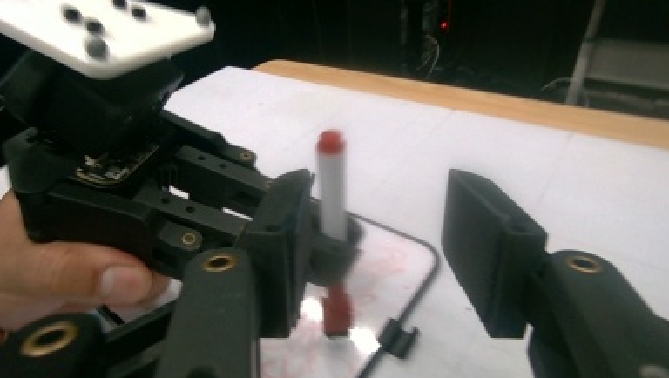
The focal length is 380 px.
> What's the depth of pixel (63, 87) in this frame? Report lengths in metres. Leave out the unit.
0.125
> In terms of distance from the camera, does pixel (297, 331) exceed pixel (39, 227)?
yep
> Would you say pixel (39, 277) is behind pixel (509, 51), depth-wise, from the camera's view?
nope
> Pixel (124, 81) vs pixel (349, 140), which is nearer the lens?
pixel (124, 81)
